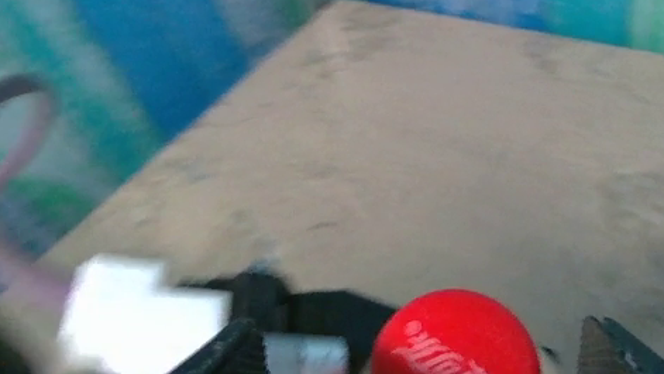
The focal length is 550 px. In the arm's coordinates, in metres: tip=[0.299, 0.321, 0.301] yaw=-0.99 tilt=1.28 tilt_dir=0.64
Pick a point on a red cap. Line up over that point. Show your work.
Red cap: at (457, 360)
Spot straight below the gripper: (423, 347)
Gap right in the picture ≈ 0.007 m
Gap up in the picture ≈ -0.004 m
Picture right, in the arm's axes = (cos(yaw), sin(yaw)) = (cos(-0.99), sin(-0.99)) = (0.549, -0.836)
Picture up, in the arm's axes = (-sin(yaw), cos(yaw)) = (0.836, 0.549)
Move = gap right * picture right + gap up * picture up = 0.007 * (0.549, -0.836) + (-0.004) * (0.836, 0.549) = (0.000, -0.008) m
Target = tip + move = (0.299, 0.321) + (0.000, -0.008) = (0.299, 0.313) m
Length of the move = sqrt(0.000^2 + (-0.008)^2) = 0.008 m
Already lined up (within 0.02 m)? 0.008 < 0.02, so yes
